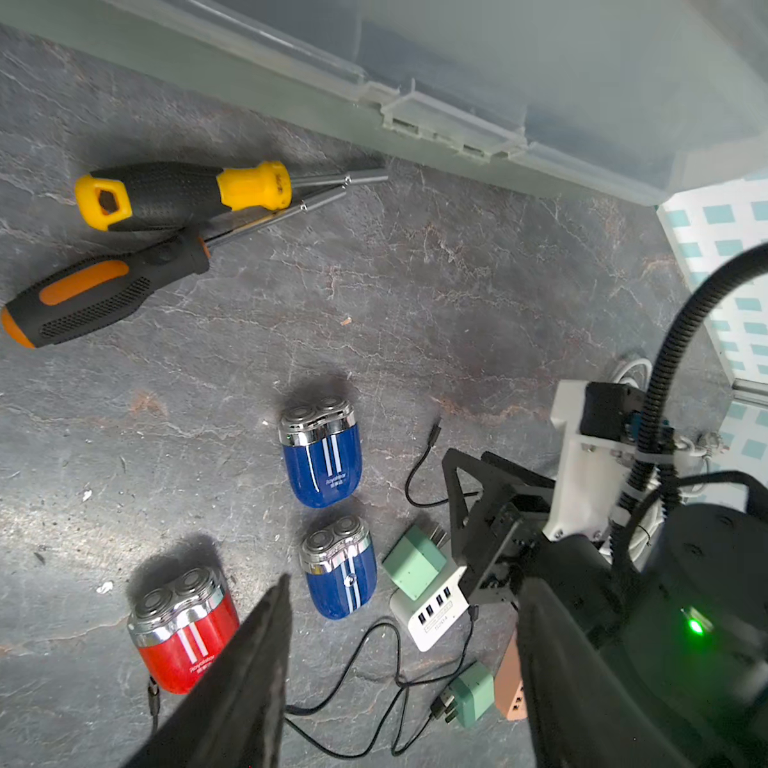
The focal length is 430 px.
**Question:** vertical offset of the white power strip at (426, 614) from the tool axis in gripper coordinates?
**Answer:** Down 268 mm

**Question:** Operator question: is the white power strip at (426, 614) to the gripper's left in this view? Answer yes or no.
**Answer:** No

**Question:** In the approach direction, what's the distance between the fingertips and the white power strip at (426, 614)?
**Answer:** Approx. 190 mm

